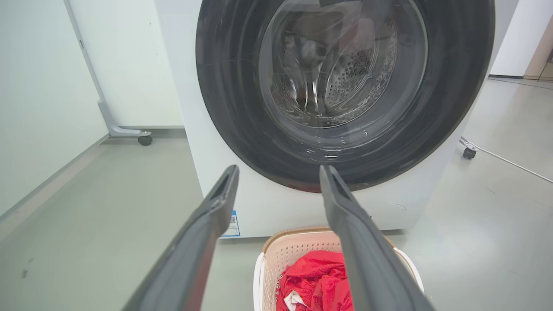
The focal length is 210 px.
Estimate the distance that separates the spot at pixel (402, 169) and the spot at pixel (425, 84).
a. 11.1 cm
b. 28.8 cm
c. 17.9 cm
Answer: c. 17.9 cm
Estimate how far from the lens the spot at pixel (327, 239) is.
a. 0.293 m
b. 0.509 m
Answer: b. 0.509 m
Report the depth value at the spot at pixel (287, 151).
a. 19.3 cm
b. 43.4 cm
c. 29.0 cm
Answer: b. 43.4 cm
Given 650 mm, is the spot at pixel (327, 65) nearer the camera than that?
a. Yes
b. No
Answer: a. Yes
